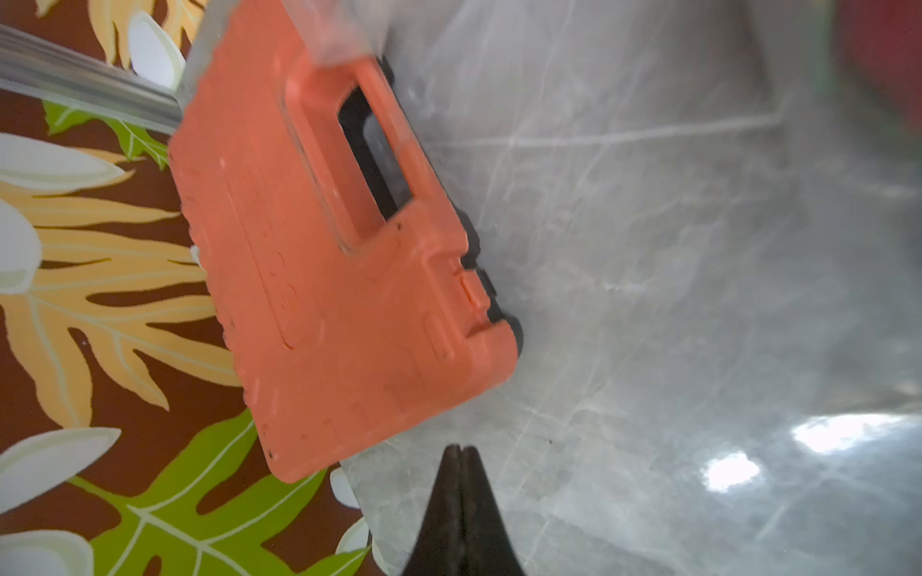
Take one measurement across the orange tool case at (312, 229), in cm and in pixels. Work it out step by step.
Real size ≈ 25.6 cm
Edges: (222, 40), (408, 428)
Size in the image = √((408 − 222)² + (428 − 40)²) = 430 px
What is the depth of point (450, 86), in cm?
19.5
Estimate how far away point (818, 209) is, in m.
0.122
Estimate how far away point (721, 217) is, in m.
0.136
